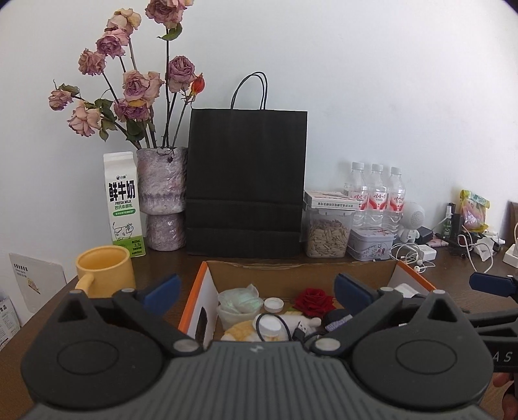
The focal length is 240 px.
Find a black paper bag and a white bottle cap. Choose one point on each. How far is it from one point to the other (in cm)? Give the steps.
Black paper bag: at (248, 181), depth ≈ 50.9 cm
White bottle cap: at (273, 304), depth ≈ 34.9 cm
Gap in the image plane ≈ 21.2 cm
Depth gap = 50.9 - 34.9 = 16.0 cm
Straight-line distance = sqrt(gap in the image plane^2 + depth gap^2) = sqrt(21.2^2 + 16.0^2) = 26.6 cm
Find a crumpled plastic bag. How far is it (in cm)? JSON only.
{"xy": [240, 302], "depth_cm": 28.4}
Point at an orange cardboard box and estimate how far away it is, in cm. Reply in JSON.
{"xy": [300, 275], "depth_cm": 35.9}
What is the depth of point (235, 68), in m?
0.542
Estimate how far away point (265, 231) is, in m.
0.531
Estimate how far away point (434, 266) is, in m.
0.484
